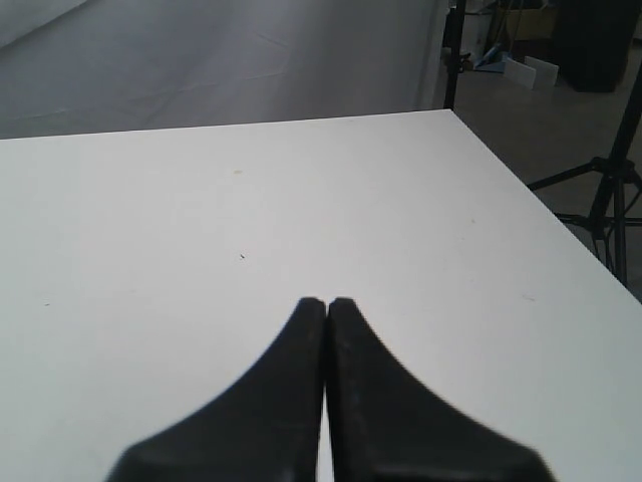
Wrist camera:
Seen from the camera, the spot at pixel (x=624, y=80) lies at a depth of 120.4 inches.
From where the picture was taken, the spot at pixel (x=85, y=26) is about 39.4 inches away.
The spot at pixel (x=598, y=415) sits 11.9 inches from the camera.
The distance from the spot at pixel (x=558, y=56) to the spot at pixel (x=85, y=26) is 118.7 inches.
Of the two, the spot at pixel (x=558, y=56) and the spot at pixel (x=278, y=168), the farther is the spot at pixel (x=558, y=56).
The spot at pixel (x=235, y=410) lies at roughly 2.7 inches from the camera.
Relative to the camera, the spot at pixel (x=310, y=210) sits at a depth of 19.4 inches.
